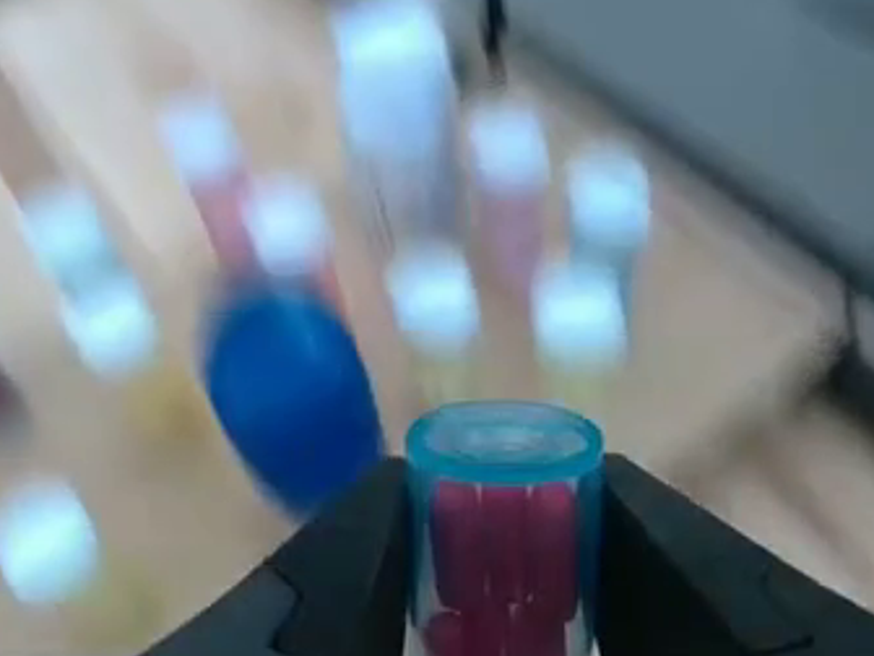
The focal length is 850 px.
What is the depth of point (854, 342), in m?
0.321
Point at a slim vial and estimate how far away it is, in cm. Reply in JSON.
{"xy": [505, 454], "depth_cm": 9.6}
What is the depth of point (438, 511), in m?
0.093
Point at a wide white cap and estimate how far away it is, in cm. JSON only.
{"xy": [42, 532], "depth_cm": 21.6}
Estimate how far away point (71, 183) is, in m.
0.428
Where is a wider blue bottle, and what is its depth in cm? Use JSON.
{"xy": [290, 394], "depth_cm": 20.3}
